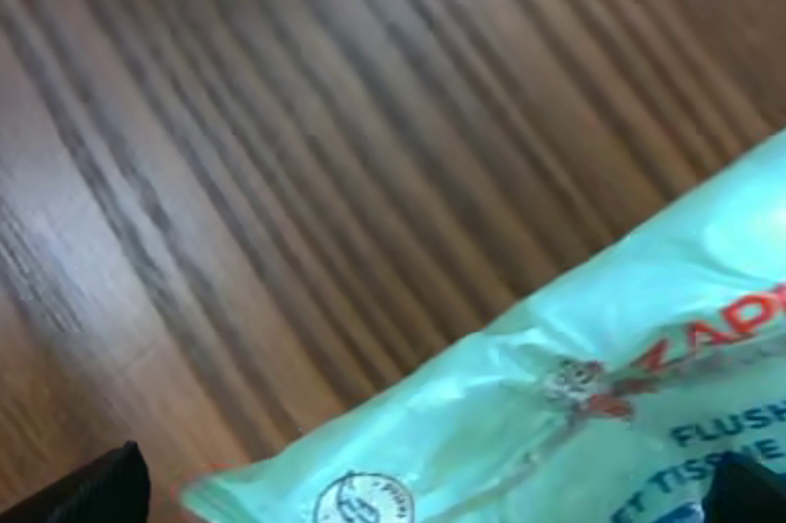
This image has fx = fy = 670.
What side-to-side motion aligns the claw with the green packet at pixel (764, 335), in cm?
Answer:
It's 5.9 centimetres right.
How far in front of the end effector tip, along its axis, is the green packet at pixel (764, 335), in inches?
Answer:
1.0 inches or so.
